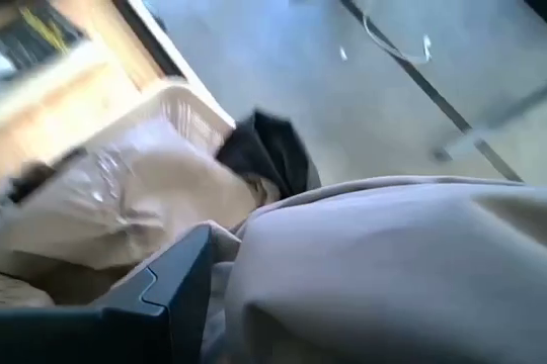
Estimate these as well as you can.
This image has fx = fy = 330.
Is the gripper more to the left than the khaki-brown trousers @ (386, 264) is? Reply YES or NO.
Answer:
YES
